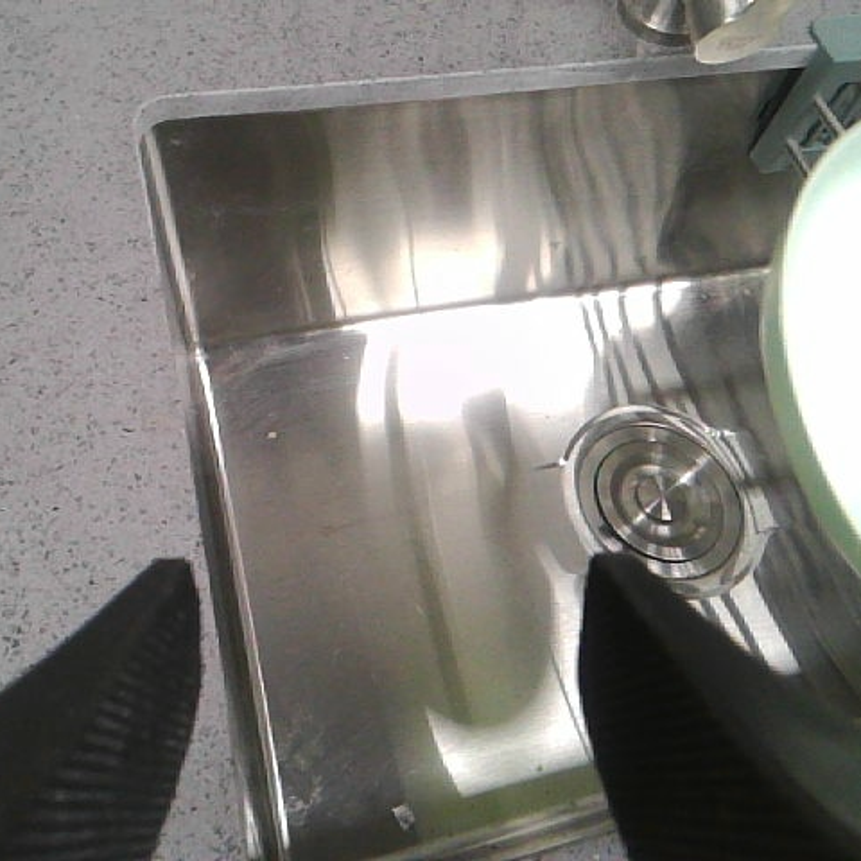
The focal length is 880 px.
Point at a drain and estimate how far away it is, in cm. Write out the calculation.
Pixel: (659, 483)
Opposite edges: (571, 451), (763, 540)
Apparent size = sqrt((763 - 571)**2 + (540 - 451)**2) = 212 px
Real size ~ 13.6 cm
Depth = focal length * real size / apparent size = 880 * 13.6 / 212 = 56.5 cm
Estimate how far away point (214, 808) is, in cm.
26.8
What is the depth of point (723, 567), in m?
0.57
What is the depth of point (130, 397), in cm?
33.3
